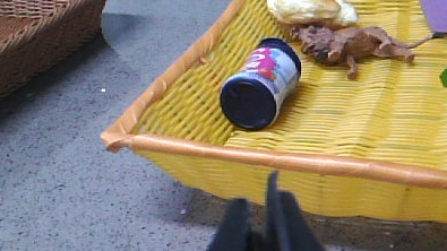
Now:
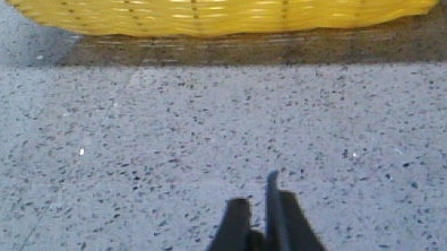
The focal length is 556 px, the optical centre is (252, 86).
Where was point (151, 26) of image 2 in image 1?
hidden
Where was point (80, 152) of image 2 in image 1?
out of view
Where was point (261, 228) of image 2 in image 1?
on the gripper
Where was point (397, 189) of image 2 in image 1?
out of view
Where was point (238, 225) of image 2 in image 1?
on the gripper
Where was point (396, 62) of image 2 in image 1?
out of view
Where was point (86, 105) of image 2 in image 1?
out of view
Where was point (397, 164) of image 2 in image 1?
out of view
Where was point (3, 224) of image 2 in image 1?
out of view
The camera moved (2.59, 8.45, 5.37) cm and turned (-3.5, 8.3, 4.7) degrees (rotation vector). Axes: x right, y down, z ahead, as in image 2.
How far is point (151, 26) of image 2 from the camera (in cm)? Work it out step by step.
Match in image 1: hidden, so can't triangulate
Estimated depth: about 29.7 cm
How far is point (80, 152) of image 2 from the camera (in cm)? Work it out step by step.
Match in image 1: out of view, so can't triangulate
Estimated depth: about 24.2 cm
